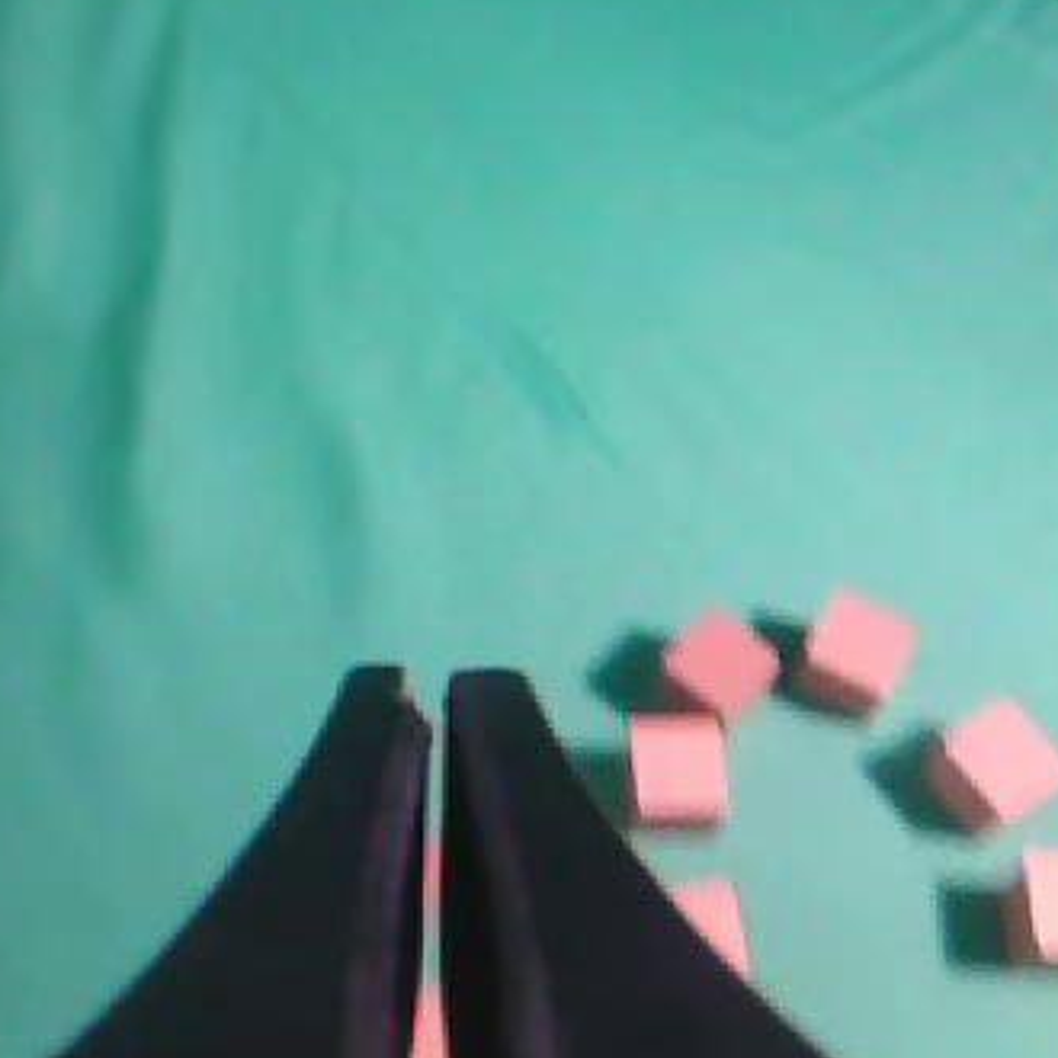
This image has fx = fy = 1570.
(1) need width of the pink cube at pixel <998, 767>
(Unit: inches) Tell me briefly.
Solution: My estimate is 1.6 inches.
